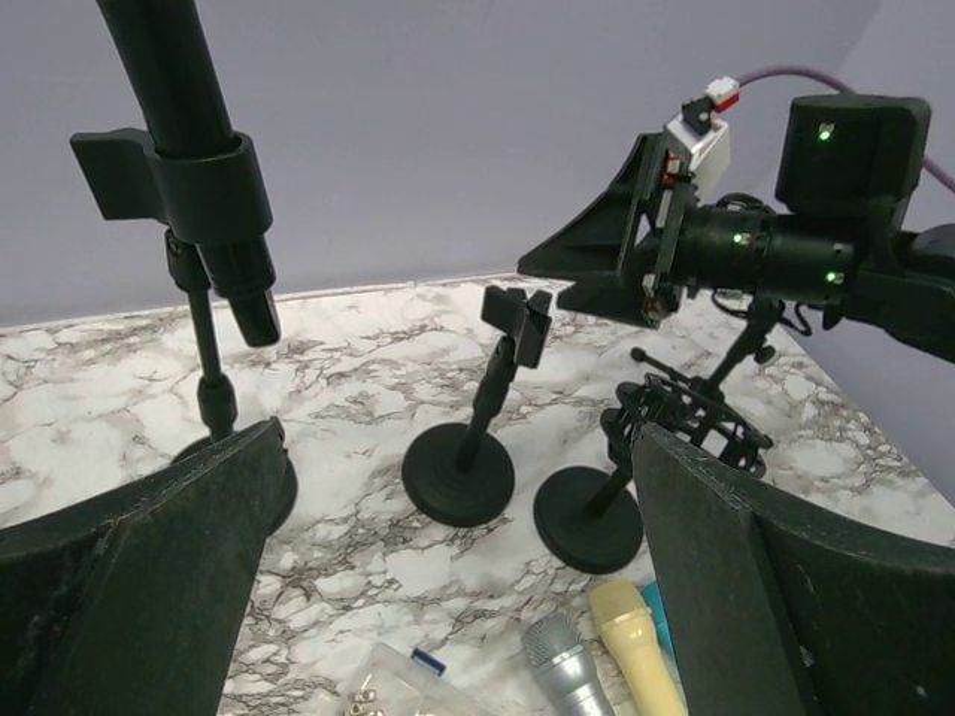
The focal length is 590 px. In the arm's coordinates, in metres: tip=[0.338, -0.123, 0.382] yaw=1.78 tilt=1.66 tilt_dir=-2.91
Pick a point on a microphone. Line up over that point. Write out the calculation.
Microphone: at (558, 655)
Spot straight below the gripper: below the image
Offset right in the image ≈ 0.144 m
Offset up in the image ≈ 0.061 m
Image right, in the arm's axes = (cos(yaw), sin(yaw)) = (cos(1.78), sin(1.78)) = (-0.208, 0.978)
Image up, in the arm's axes = (-sin(yaw), cos(yaw)) = (-0.978, -0.208)
Move = offset right × image right + offset up × image up = 0.144 × (-0.208, 0.978) + 0.061 × (-0.978, -0.208) = (-0.090, 0.128) m
Target = tip + move = (0.338, -0.123) + (-0.090, 0.128) = (0.248, 0.005) m
Length of the move = √((-0.090)² + 0.128²) = 0.156 m
Lined up already (within 0.02 m)? 0.156 ≥ 0.02, so no
